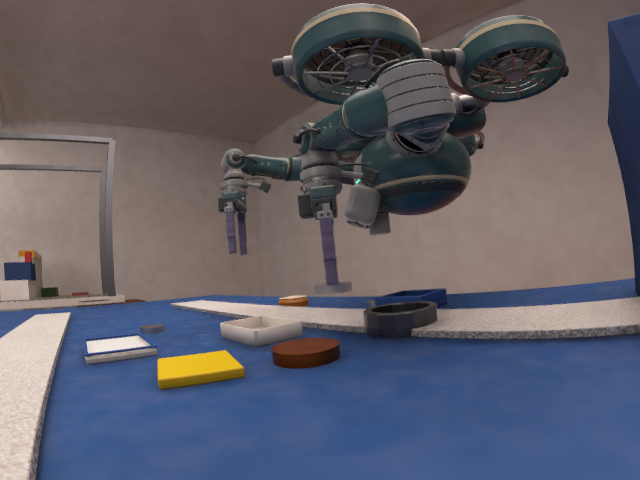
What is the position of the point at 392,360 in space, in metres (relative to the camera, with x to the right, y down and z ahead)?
(0.085, 0.142, 0.357)

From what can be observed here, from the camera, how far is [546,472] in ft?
0.345

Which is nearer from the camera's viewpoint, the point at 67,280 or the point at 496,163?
the point at 496,163

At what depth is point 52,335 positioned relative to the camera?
51.5 cm

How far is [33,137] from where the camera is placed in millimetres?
2405

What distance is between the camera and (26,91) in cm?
341.2

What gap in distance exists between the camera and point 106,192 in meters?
2.990

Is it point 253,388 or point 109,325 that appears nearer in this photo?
point 253,388

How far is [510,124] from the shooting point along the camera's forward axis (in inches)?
134.02

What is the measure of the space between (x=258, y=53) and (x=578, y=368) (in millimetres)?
5116

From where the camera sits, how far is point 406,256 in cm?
465.9

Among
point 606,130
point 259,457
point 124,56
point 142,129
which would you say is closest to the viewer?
point 259,457

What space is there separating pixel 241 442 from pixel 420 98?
0.350 meters

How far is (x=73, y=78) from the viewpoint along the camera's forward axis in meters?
3.634

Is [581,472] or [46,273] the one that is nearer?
[581,472]

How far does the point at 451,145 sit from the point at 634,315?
486 millimetres

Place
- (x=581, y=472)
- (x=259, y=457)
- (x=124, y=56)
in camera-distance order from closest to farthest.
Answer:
1. (x=581, y=472)
2. (x=259, y=457)
3. (x=124, y=56)

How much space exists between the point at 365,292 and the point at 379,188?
15.453 ft

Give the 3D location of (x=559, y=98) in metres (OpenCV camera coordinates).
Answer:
(2.862, -1.691, 2.878)

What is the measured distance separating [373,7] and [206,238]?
6.781m

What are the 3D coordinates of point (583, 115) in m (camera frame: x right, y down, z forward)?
(3.045, -1.439, 2.684)

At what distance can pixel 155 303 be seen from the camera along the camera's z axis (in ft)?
5.147

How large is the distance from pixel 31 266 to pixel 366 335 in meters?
3.905
